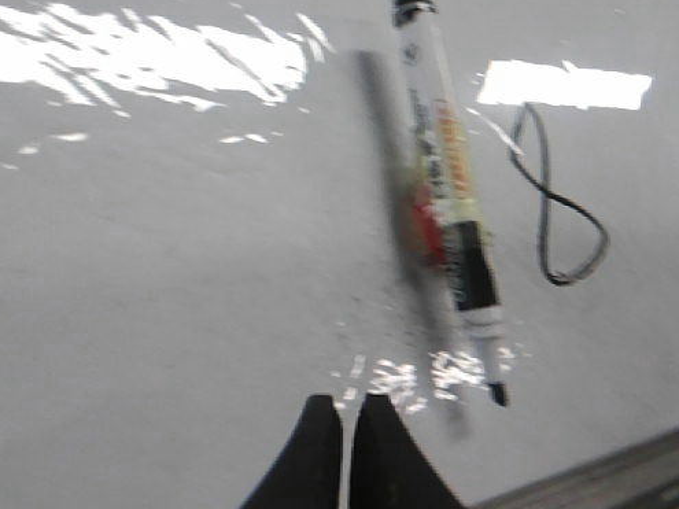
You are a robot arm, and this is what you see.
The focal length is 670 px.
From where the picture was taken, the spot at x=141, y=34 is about 0.201 meters away.
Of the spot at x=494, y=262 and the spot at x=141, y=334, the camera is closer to the spot at x=141, y=334.
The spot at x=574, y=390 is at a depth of 0.269 meters.
